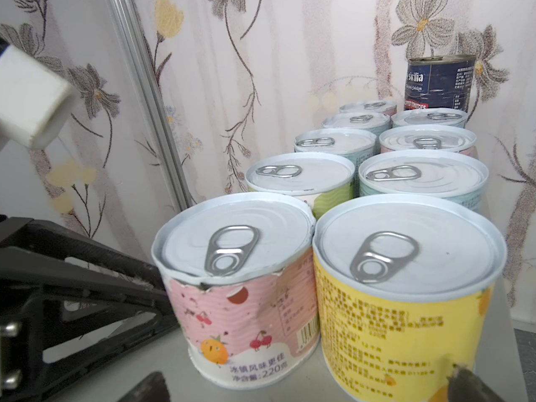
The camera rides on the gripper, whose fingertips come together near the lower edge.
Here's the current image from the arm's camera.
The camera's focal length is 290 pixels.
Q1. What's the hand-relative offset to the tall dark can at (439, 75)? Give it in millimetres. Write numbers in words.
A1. right one hundred forty-four millimetres, then up eighty-five millimetres, then forward two hundred seventy-nine millimetres

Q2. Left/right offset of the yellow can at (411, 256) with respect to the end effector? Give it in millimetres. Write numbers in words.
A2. right forty-one millimetres

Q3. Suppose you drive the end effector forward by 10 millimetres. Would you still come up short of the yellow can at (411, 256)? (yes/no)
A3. yes

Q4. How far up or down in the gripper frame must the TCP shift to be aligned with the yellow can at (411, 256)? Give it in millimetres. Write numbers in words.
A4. up twenty-nine millimetres

